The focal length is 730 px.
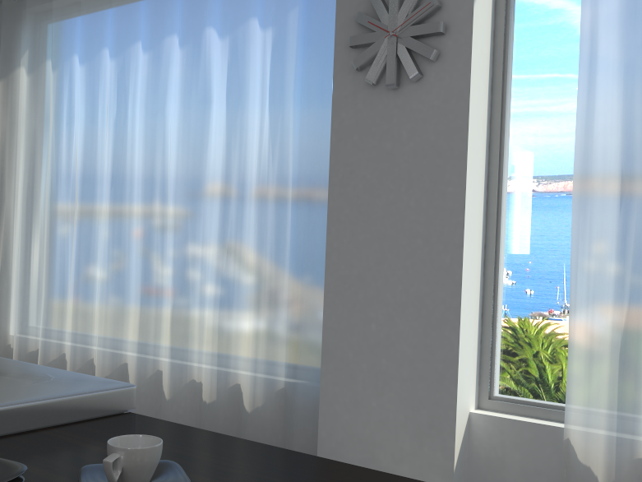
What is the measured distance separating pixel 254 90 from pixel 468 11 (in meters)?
1.35

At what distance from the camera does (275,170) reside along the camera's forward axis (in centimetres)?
404

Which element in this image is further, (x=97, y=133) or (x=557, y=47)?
(x=97, y=133)

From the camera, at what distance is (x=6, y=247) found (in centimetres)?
548

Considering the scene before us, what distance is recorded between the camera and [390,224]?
3534 millimetres

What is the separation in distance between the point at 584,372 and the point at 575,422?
0.75 ft

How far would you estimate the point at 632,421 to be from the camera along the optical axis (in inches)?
117

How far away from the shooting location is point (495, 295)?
3498mm

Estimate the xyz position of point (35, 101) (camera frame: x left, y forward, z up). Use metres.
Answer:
(2.09, 5.32, 1.02)

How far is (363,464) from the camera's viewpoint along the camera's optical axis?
11.7ft

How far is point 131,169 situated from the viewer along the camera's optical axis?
15.6 feet

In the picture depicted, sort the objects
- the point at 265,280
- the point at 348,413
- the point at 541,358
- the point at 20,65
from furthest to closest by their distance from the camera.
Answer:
the point at 20,65
the point at 265,280
the point at 348,413
the point at 541,358

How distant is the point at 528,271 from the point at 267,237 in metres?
1.41

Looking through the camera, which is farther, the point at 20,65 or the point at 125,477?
the point at 20,65

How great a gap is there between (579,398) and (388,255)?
3.50 ft

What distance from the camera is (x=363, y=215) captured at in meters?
3.62

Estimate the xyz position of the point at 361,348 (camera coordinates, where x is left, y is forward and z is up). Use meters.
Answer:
(-0.20, 3.60, -0.53)

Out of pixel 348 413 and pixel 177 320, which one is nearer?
pixel 348 413

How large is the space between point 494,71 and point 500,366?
1.41 meters

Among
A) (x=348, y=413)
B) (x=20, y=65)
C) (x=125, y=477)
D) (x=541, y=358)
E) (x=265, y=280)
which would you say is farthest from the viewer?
(x=20, y=65)

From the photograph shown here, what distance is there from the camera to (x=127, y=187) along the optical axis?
476cm

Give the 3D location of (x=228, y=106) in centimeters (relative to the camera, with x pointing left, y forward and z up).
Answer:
(54, 421, 77)

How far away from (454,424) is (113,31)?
332 centimetres
